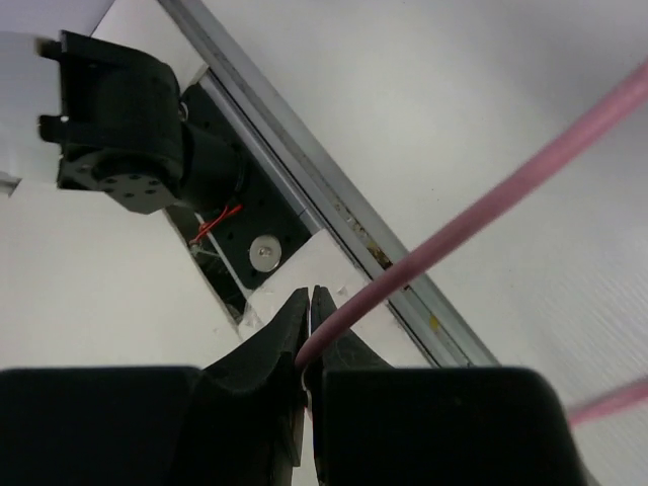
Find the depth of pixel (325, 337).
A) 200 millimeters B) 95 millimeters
B)

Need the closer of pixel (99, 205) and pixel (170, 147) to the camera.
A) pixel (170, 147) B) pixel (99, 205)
A)

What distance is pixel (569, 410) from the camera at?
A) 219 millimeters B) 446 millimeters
A)

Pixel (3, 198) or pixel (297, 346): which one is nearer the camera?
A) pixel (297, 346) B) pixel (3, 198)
A)

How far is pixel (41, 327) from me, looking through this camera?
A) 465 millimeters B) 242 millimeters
A)

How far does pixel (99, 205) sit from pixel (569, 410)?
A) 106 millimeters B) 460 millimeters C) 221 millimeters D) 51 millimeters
B)

